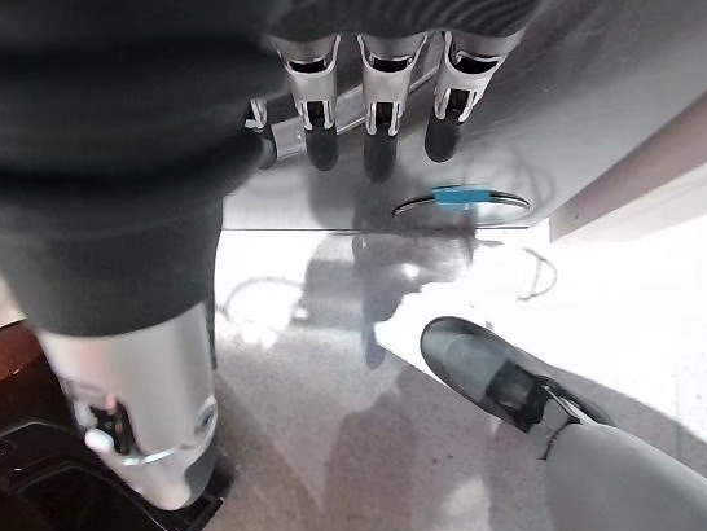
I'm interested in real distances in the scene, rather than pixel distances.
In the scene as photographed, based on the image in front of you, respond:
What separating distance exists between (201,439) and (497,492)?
0.488 meters

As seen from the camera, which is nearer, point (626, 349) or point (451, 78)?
point (451, 78)

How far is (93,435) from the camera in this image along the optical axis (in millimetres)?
80

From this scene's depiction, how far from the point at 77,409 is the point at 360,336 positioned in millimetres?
465

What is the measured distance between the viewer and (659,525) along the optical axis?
0.581 ft

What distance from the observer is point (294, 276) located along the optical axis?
56.5 cm

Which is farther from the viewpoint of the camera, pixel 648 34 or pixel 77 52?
pixel 648 34

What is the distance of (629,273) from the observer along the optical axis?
0.500 meters

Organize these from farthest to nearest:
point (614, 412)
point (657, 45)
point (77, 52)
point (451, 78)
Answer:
1. point (614, 412)
2. point (657, 45)
3. point (451, 78)
4. point (77, 52)

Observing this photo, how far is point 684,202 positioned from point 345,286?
13.91 inches

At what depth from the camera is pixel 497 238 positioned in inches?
20.81

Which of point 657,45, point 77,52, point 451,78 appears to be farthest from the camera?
point 657,45

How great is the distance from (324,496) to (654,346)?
427mm

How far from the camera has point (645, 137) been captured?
256 mm

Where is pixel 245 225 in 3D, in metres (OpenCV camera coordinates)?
(-0.150, -0.055, 0.556)

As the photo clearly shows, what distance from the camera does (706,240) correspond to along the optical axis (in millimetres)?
494

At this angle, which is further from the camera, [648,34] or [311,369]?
[311,369]

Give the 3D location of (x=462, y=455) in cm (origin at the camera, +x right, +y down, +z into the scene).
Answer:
(12.9, 22.5, 49.2)

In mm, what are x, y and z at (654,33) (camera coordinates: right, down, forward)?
(115, -89, 164)

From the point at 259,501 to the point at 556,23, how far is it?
57.3 centimetres

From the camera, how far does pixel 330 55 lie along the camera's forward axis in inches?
4.82

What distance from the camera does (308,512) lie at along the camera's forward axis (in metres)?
0.513

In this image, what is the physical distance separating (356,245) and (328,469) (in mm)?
292
